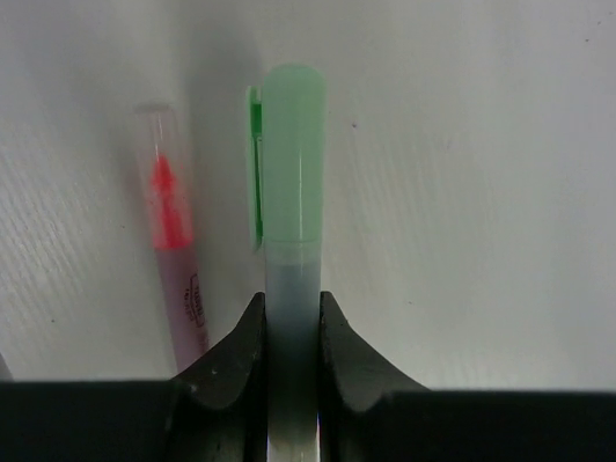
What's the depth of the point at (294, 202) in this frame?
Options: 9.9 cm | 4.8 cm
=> 9.9 cm
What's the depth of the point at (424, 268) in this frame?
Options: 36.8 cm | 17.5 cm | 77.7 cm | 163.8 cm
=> 17.5 cm
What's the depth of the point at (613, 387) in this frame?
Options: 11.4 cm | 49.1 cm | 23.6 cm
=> 23.6 cm
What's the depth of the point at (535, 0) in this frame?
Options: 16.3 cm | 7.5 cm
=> 16.3 cm
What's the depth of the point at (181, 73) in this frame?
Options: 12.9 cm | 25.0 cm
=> 12.9 cm
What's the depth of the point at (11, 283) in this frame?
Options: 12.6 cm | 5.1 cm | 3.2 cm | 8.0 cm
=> 12.6 cm
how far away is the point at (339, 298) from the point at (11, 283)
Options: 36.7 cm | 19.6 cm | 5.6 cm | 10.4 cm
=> 10.4 cm
